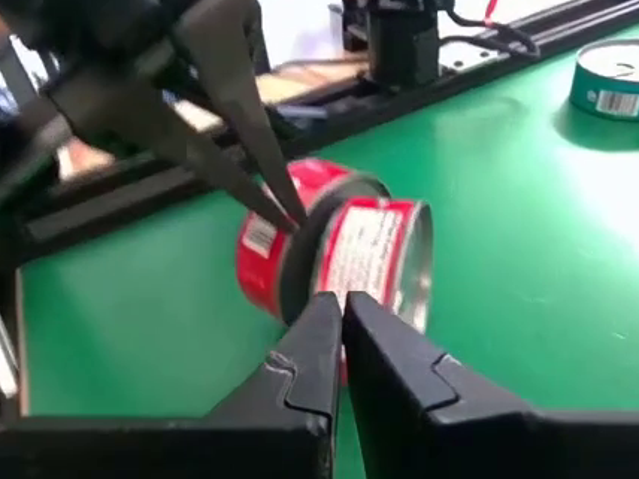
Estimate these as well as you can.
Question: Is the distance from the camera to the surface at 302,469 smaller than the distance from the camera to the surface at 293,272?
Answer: yes

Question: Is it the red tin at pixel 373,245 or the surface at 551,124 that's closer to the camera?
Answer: red tin at pixel 373,245

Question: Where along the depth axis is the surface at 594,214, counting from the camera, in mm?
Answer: 306

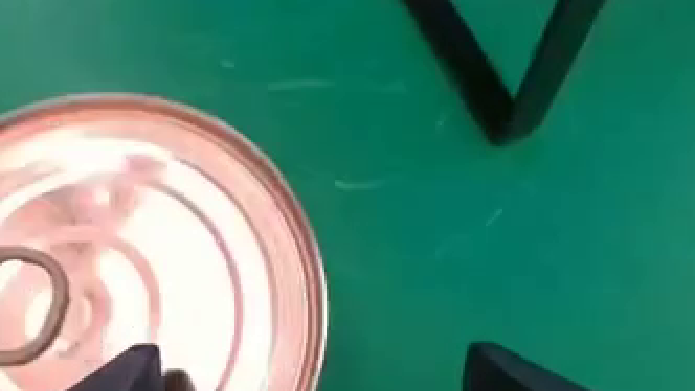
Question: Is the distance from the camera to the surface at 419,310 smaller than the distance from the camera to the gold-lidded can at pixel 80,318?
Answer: no

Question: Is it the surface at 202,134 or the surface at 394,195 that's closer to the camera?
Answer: surface at 202,134

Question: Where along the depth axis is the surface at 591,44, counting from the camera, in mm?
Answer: 191

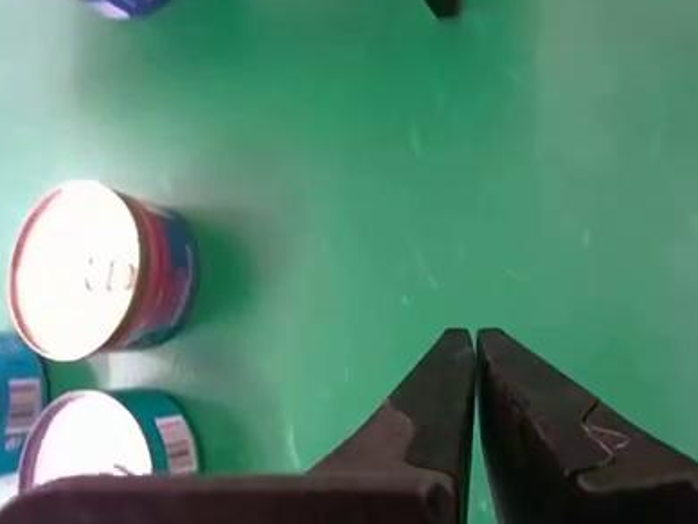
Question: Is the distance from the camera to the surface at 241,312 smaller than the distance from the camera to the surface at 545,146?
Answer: no

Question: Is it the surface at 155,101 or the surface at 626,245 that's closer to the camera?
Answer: surface at 626,245

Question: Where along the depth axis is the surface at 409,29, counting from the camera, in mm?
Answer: 276

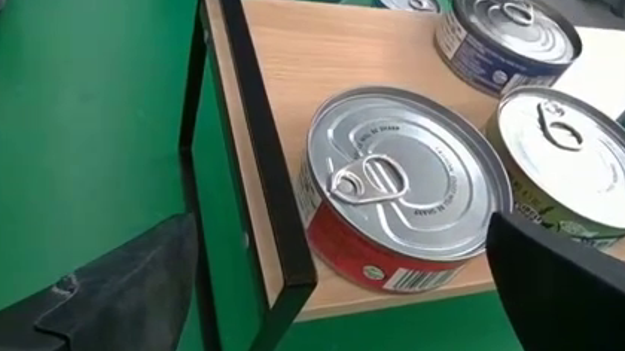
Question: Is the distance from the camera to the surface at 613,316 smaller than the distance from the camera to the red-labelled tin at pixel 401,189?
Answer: yes

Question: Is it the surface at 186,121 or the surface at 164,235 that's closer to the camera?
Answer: surface at 164,235

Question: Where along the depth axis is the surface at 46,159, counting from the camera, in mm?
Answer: 350

